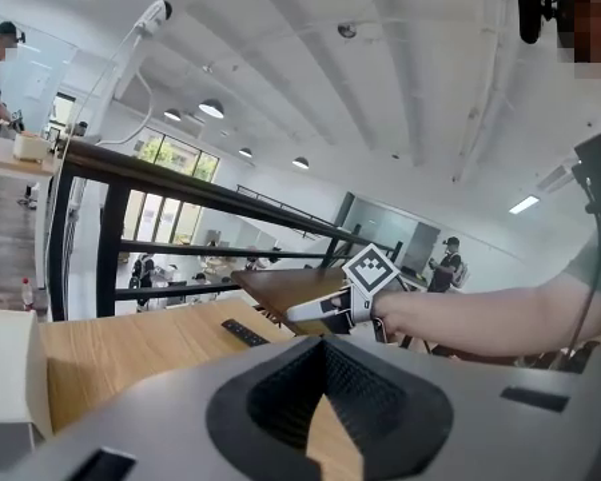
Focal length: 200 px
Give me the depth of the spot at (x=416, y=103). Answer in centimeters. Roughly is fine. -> It's about 282 cm away.
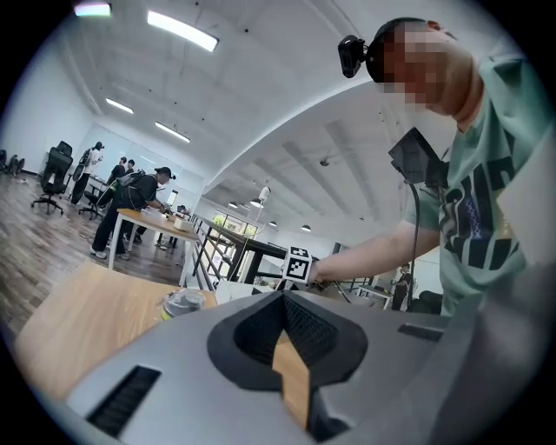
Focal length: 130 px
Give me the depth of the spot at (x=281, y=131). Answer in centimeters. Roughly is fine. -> It's about 123 cm away.
